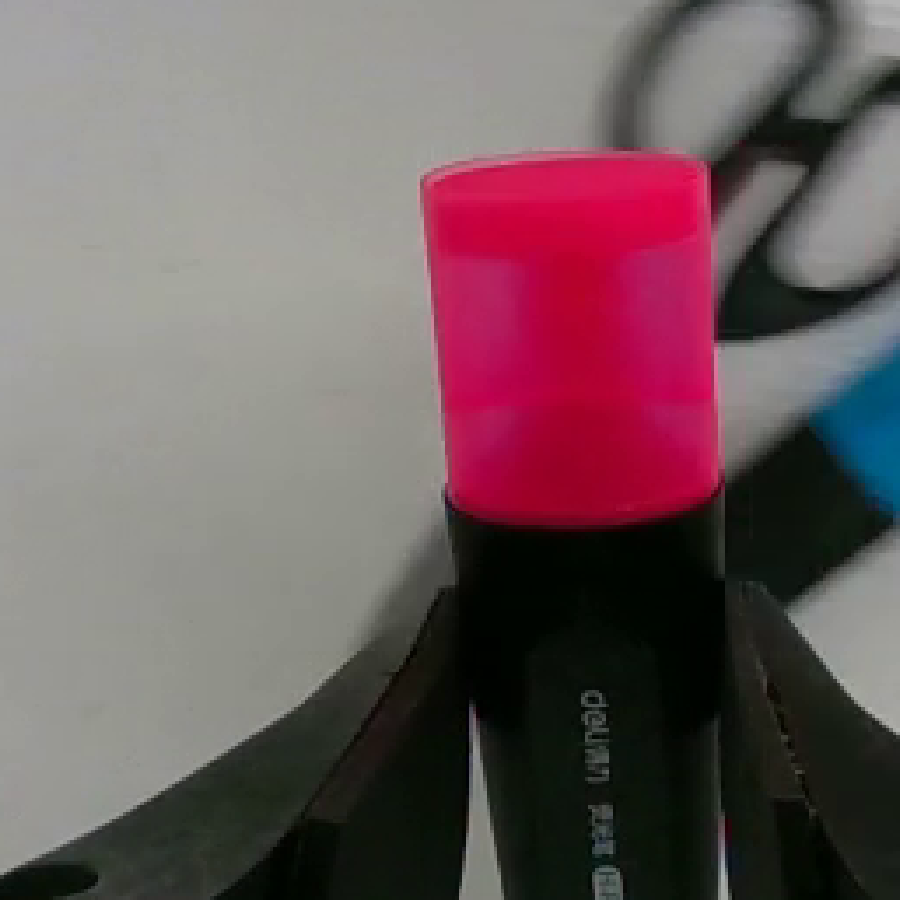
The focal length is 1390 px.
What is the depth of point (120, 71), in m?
0.263
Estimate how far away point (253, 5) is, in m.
0.258
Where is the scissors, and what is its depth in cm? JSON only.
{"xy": [761, 306], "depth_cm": 25.3}
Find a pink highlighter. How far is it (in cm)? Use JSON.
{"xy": [565, 253], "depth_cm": 12.1}
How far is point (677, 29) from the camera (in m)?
0.249
